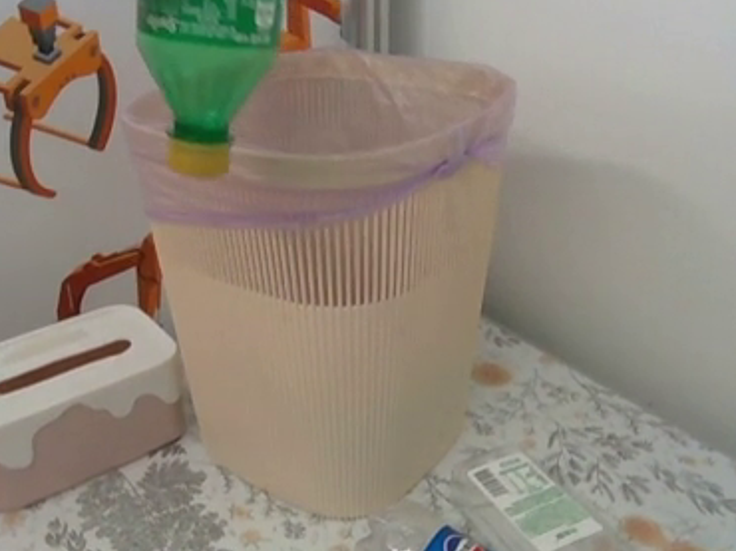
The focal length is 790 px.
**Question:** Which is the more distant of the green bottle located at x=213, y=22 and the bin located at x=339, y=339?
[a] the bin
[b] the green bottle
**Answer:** [a] the bin

